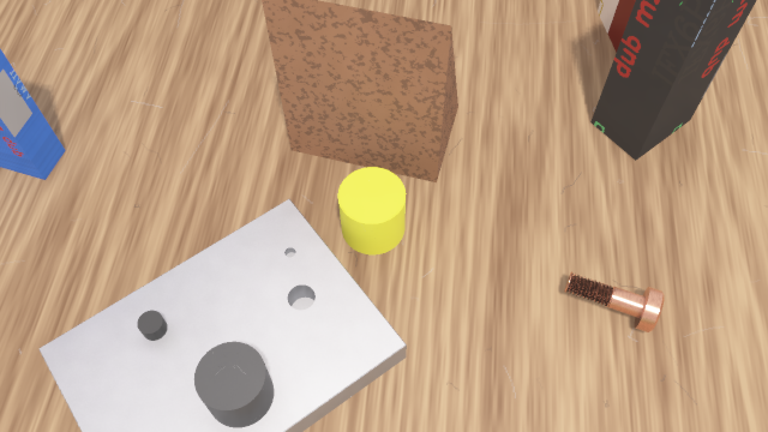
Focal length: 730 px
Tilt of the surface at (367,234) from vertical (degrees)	0
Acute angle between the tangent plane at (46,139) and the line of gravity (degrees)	0
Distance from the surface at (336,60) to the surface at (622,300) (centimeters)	19.1
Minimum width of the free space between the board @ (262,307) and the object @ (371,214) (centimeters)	1.4
